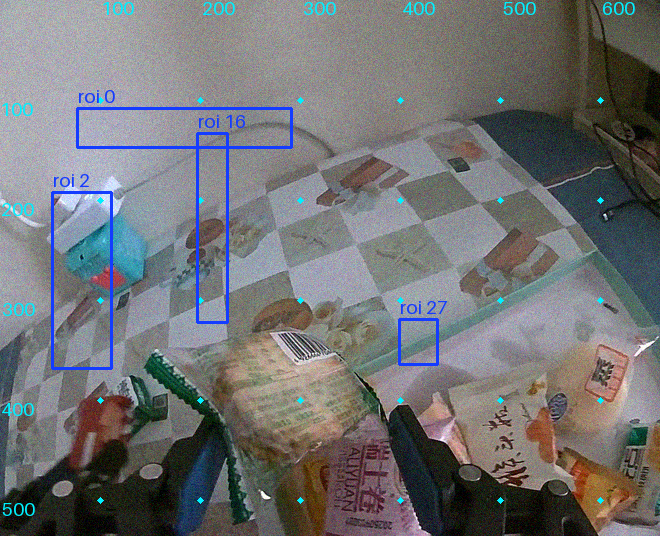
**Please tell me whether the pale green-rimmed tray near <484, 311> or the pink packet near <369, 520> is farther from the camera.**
the pale green-rimmed tray

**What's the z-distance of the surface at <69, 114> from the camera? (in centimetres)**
23.6 cm

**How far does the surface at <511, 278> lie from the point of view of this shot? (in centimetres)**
22.8 cm

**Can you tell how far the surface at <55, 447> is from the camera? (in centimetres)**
22.0 cm

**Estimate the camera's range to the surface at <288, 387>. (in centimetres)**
9.2 cm

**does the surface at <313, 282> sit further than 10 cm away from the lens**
yep

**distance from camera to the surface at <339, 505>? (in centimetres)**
10.5 cm

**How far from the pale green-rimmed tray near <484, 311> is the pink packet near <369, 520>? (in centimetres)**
14.6 cm

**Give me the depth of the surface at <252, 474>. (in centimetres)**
8.1 cm

